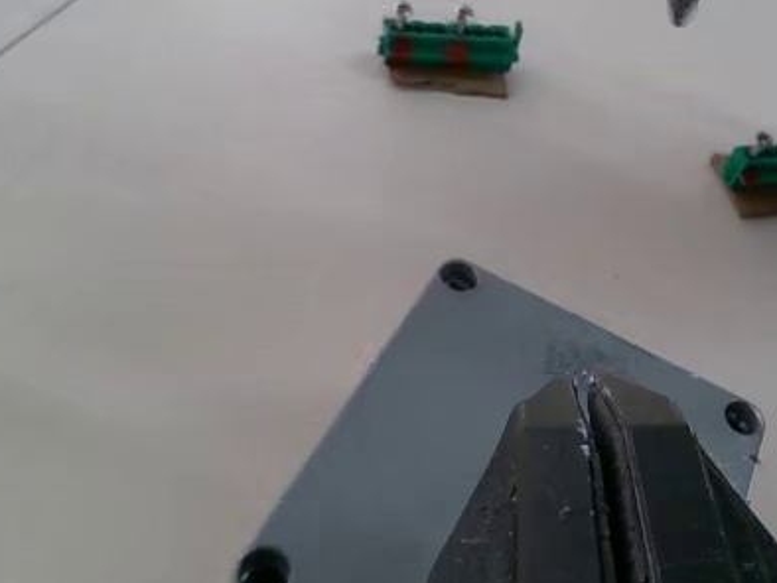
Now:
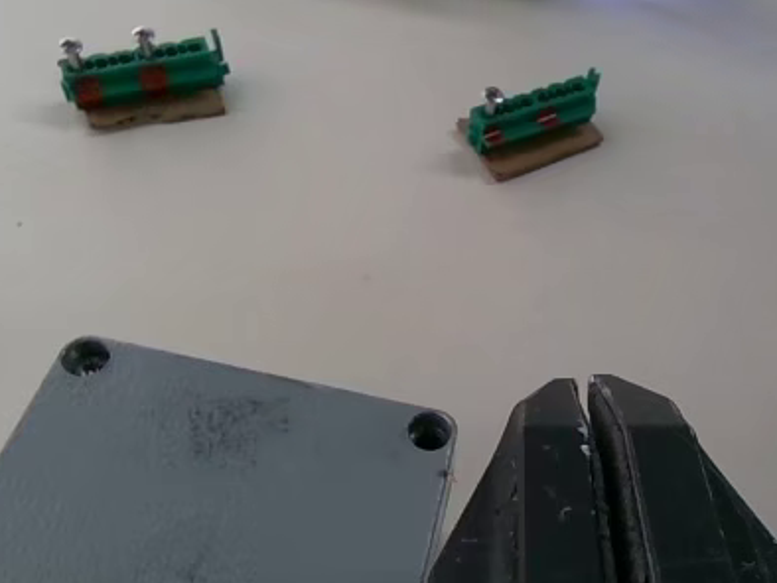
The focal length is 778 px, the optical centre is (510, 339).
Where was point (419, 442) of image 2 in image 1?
[733, 425]
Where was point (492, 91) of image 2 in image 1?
[762, 136]
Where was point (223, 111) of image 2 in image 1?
[505, 95]
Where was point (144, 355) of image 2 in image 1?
[507, 288]
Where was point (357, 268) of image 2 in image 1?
[611, 265]
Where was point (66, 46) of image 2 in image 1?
[399, 7]
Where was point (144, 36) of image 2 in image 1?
[463, 14]
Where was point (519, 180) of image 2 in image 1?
[760, 222]
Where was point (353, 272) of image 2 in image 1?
[607, 268]
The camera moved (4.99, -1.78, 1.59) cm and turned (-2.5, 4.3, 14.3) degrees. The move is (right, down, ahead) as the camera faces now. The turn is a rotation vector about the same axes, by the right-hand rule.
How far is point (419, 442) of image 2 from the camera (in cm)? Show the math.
In image 1: (733, 425)
Lens distortion: small
Without the rotation = (733, 425) rotated by (2.5, -4.3, -14.3) degrees = (681, 341)
Parallax in x = 681 − 419 = 262 px
Pixels from centre = 681 − 510 = 171 px
Depth = (focal length × move right − pixels from centre × move ahead) / parallax = (778 × 4.99 − 171 × 1.59) / 262 = (3882.22 − 271.89) / 262 = 3610.33 / 262 = 13.8 cm
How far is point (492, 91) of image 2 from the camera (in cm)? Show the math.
In image 1: (762, 136)
Lens distortion: small
Without the rotation = (762, 136) rotated by (2.5, -4.3, -14.3) degrees = (641, 55)
Parallax in x = 641 − 492 = 149 px
Pixels from centre = 641 − 510 = 131 px
Depth = (focal length × move right − pixels from centre × move ahead) / parallax = (778 × 4.99 − 131 × 1.59) / 149 = (3882.22 − 208.29) / 149 = 3673.93 / 149 = 24.7 cm
